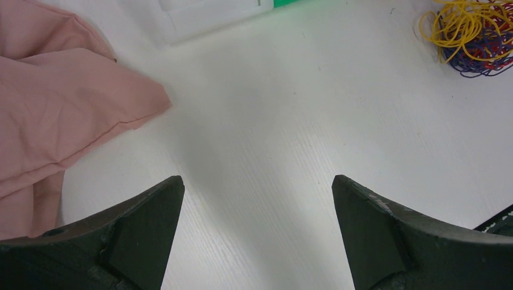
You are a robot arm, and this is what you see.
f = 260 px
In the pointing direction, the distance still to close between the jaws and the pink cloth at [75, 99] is 9.7cm.
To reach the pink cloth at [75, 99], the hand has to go left.
